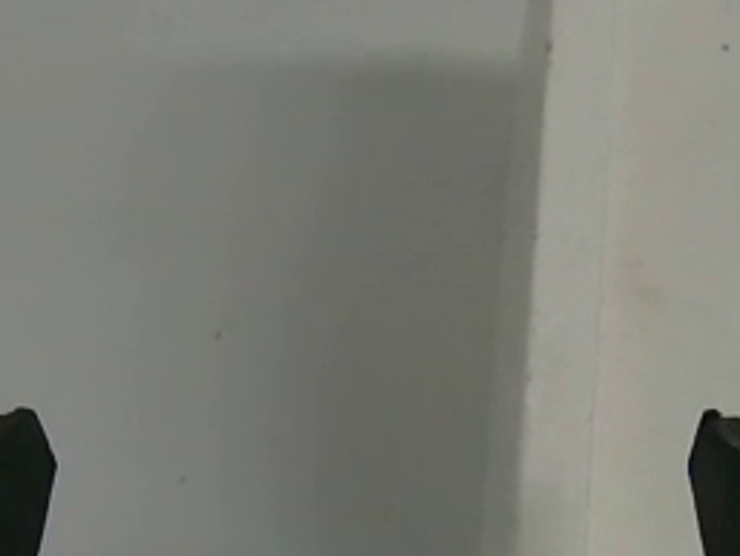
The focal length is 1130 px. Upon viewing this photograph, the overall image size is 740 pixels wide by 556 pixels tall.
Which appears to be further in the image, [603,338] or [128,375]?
[128,375]

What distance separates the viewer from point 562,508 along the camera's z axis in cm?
21.3

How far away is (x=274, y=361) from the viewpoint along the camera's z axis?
505 millimetres

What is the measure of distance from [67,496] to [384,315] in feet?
0.523

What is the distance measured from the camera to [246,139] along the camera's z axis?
53.5cm

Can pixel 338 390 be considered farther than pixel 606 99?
Yes

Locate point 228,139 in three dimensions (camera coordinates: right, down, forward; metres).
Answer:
(-0.066, -0.065, 0.535)

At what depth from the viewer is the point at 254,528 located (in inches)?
19.11

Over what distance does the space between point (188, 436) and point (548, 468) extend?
12.10 inches

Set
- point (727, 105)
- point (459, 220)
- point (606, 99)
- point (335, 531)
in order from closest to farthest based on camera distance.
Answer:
point (606, 99), point (727, 105), point (335, 531), point (459, 220)

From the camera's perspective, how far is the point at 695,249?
0.257 meters

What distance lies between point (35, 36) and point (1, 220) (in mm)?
95

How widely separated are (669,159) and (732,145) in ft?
0.052

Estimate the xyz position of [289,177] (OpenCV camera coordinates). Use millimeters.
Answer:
(-37, -47, 528)

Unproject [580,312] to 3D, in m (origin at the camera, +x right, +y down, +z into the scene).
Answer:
(0.042, 0.007, 0.222)

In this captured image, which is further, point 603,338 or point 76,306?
point 76,306

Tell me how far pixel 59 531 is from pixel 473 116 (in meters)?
0.263

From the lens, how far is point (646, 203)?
0.260 meters

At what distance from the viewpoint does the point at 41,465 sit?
0.507ft

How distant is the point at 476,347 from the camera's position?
1.638ft

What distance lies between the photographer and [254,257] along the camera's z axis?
1.701 feet

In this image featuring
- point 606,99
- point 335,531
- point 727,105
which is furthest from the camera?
point 335,531

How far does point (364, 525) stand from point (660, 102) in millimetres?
271
